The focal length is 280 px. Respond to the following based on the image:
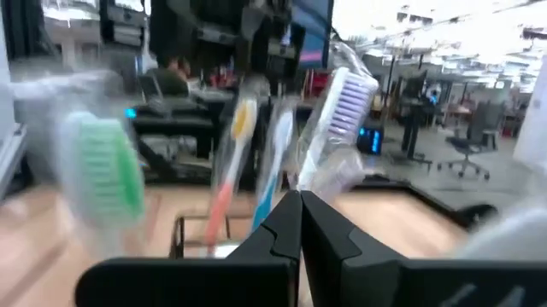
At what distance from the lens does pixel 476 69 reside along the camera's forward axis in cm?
435.2

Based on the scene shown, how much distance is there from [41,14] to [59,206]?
302mm

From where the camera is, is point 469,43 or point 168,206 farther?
point 469,43

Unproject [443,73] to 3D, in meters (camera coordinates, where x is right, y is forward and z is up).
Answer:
(2.743, 4.437, 1.307)

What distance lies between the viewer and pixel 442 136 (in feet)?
14.781

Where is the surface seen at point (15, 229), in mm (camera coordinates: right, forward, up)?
(-323, 345, -95)

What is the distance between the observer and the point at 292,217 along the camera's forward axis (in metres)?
0.080

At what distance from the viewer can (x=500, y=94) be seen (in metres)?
4.294

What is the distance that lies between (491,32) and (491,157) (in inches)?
76.65

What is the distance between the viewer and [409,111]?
4.588 m

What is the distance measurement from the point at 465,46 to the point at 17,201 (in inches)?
217.12

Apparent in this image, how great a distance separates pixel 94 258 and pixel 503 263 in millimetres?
372

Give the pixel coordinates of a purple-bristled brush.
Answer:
[347, 97]

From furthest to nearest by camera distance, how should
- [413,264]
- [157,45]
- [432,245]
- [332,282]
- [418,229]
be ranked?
1. [418,229]
2. [432,245]
3. [157,45]
4. [332,282]
5. [413,264]

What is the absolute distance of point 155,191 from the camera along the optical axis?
50.3 centimetres

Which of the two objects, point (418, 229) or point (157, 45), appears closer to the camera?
point (157, 45)

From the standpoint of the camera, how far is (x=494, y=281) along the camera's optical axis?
35 mm

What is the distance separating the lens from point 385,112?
4.785 m
